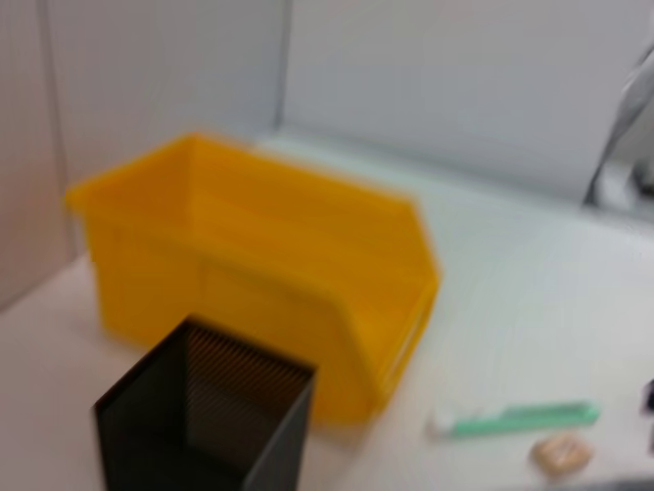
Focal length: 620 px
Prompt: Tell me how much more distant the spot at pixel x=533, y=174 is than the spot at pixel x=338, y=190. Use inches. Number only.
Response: 13.1

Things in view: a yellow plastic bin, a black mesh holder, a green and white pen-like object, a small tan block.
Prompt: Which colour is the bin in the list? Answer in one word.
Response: Yellow

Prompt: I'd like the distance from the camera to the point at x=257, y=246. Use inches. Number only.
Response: 19.6

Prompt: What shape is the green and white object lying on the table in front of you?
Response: It is long, thin and straight, like a pen.

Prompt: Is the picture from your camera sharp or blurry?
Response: The picture is blurry, with soft edges on everything in view.

